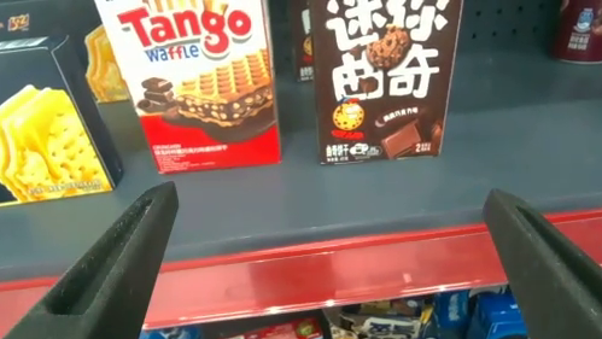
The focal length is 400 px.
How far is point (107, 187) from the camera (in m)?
0.298
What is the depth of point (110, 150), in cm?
29.9
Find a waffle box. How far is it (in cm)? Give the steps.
Location: (203, 79)
Opposite edges: (127, 87), (272, 74)
Apparent span = √((272 - 127)² + (87 - 74)²) = 146 px
Real span ≈ 9.7 cm
Depth = focal length · real span / apparent span = 400 · 9.7 / 146 = 26.6 cm
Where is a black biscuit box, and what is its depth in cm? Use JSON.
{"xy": [5, 121], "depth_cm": 25.8}
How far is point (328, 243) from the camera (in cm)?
24.2
